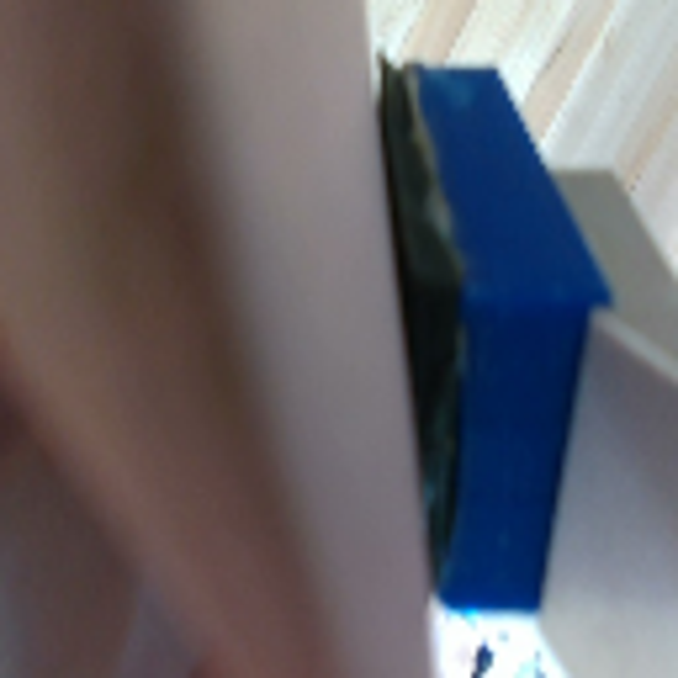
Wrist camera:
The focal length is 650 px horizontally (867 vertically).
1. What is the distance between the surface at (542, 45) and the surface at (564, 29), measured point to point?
About 2.1cm
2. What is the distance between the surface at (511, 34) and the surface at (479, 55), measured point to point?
About 2.9cm
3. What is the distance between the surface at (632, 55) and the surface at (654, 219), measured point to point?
About 11.4cm
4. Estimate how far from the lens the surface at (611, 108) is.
About 55.6cm
